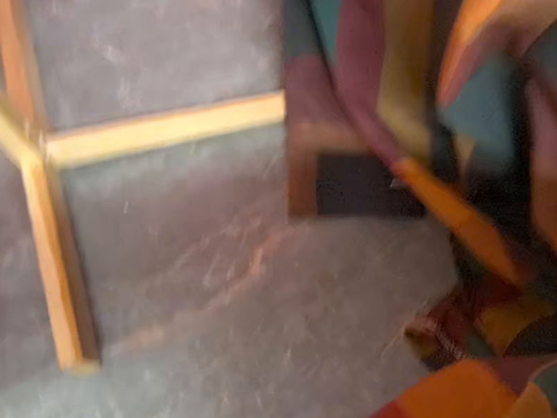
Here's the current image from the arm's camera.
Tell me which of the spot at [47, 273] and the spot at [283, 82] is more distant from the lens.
spot at [283, 82]
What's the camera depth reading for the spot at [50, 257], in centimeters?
32.4
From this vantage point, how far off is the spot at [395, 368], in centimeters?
30.5
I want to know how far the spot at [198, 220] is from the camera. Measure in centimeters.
35.8
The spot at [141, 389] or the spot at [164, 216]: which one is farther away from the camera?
spot at [164, 216]
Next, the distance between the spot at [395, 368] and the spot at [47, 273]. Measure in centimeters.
21.1
